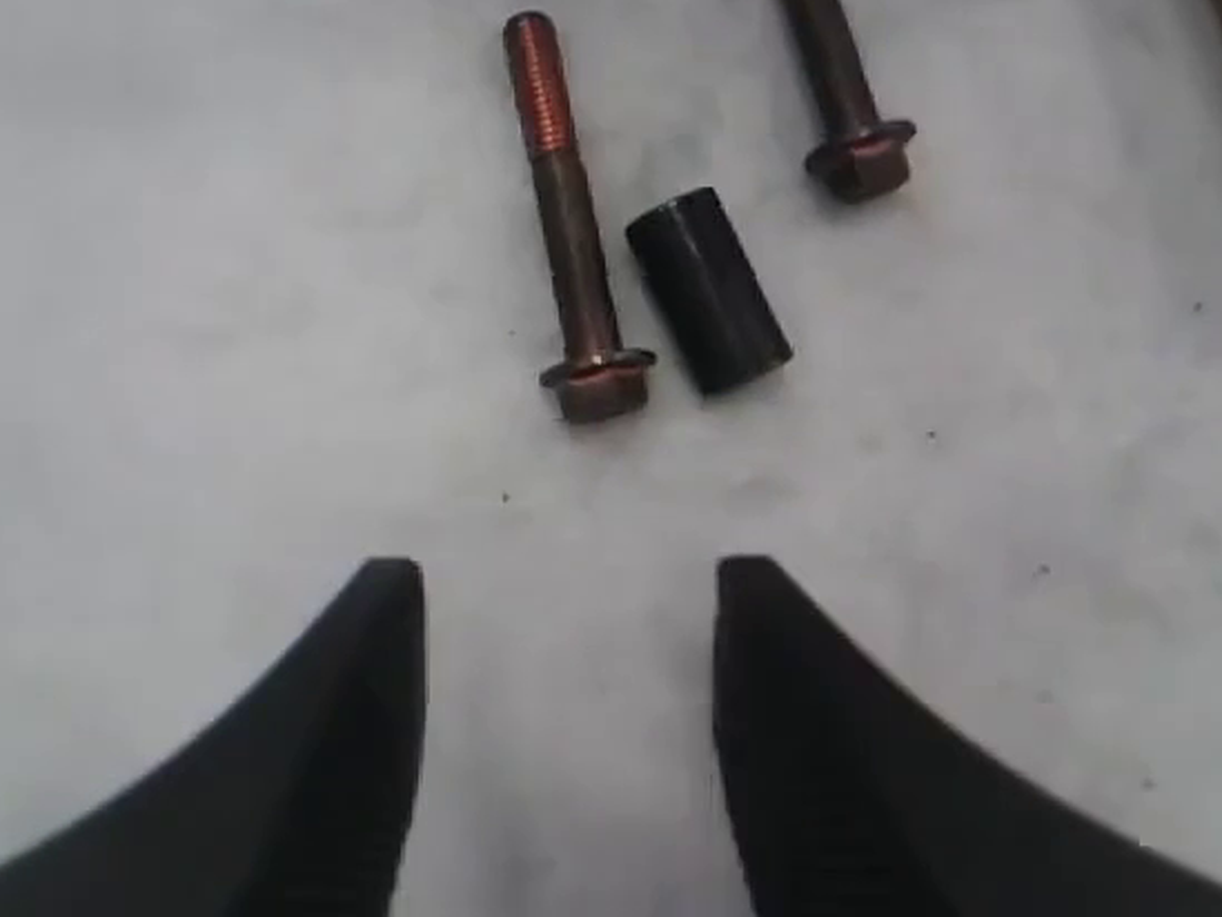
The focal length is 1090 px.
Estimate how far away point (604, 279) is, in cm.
19.0
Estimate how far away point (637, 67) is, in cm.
20.6
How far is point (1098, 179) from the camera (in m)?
0.216
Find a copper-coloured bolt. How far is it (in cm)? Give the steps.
Position in the image: (602, 377)
Edges: (512, 86), (611, 414)
Apparent size = sqrt((611 - 512)^2 + (414 - 86)^2) = 343 px
True size: about 6.3 cm
Distance from the camera = focal length * true size / apparent size = 1090 * 6.3 / 343 = 20.0 cm
